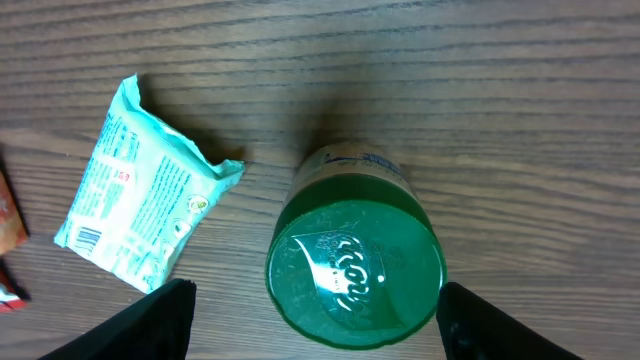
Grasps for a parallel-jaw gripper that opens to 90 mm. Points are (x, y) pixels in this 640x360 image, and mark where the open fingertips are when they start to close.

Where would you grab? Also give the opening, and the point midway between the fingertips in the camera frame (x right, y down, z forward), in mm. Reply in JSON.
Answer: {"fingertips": [[85, 157], [214, 235]], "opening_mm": 89, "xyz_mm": [-101, 12, 197]}

